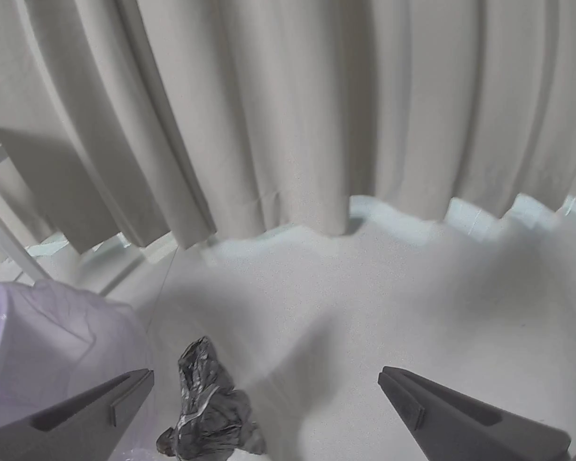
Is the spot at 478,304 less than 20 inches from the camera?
yes
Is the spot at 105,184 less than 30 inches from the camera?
yes
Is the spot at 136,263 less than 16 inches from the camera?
no
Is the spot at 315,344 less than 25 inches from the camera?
yes
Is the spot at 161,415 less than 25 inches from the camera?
yes
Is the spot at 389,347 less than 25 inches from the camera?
yes
